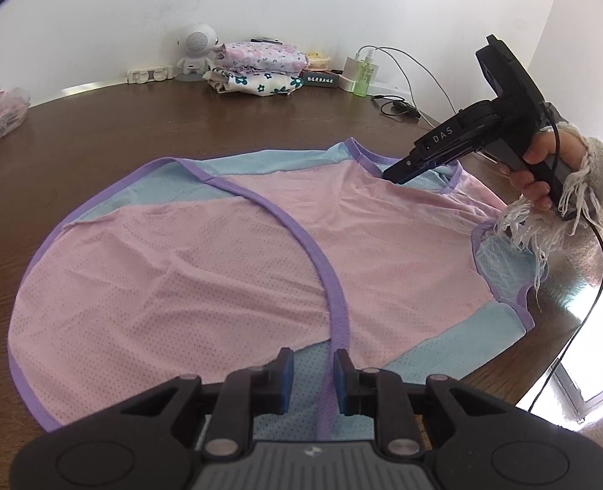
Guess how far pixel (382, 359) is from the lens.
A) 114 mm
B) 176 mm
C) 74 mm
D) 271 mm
B
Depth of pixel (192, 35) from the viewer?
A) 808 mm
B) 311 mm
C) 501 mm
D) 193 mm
C
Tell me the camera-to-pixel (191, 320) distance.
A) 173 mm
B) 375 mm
A
